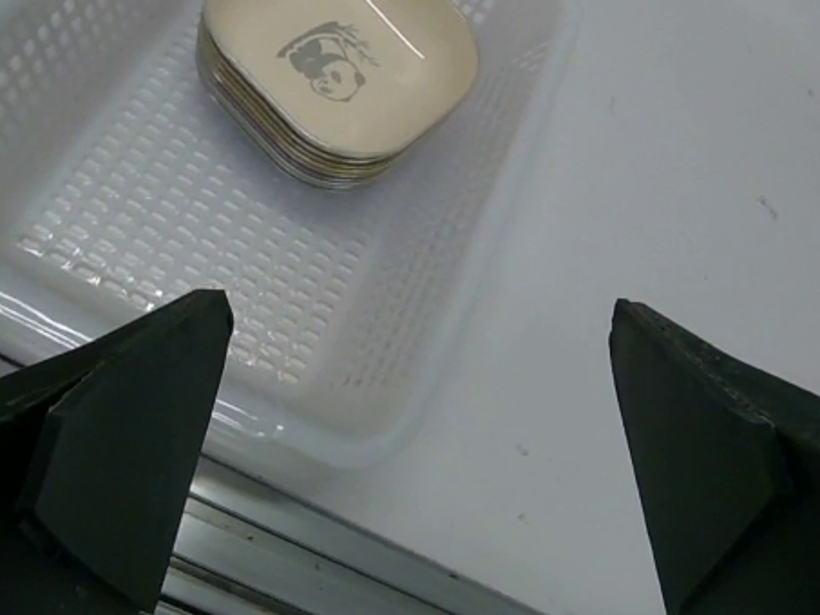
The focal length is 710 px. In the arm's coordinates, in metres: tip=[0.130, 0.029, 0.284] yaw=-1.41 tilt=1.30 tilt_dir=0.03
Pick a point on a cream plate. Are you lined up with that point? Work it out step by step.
Cream plate: pixel (341, 33)
Spot straight below the gripper: (259, 415)
Error right in the image ≈ 0.030 m
Error up in the image ≈ 0.226 m
Image right, in the arm's axes = (cos(yaw), sin(yaw)) = (cos(-1.41), sin(-1.41)) = (0.160, -0.987)
Image up, in the arm's axes = (-sin(yaw), cos(yaw)) = (0.987, 0.160)
Move = error right * image right + error up * image up = 0.030 * (0.160, -0.987) + 0.226 * (0.987, 0.160) = (0.228, 0.007) m
New position = tip + move = (0.130, 0.029) + (0.228, 0.007) = (0.358, 0.036) m
Distance to move = sqrt(0.228^2 + 0.007^2) = 0.228 m
Lined up (within 0.02 m)? 0.228 >= 0.02, so no
